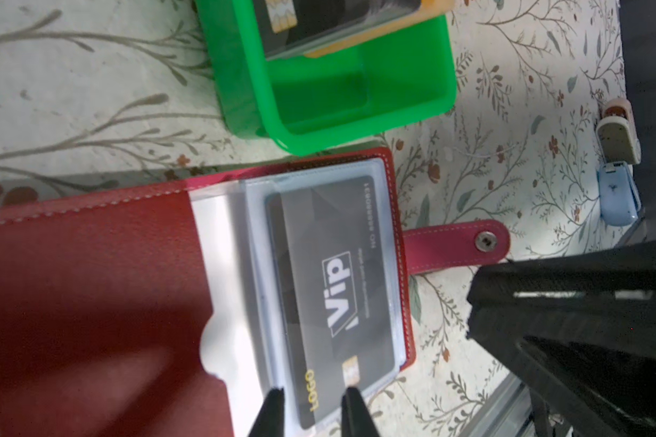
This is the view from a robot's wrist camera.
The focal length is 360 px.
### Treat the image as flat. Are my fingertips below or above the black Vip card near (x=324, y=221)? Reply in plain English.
The fingertips appear below the black Vip card near (x=324, y=221) in the image.

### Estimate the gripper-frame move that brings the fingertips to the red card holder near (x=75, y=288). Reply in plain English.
The fingertips need to go 2 inches left, 1 inch up and 0 inches forward.

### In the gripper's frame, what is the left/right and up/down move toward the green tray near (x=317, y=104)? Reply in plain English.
0 inches right and 2 inches up, roughly.

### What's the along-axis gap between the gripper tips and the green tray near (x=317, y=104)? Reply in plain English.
About 4 inches.

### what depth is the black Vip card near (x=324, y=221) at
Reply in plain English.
Looks like 6 inches.

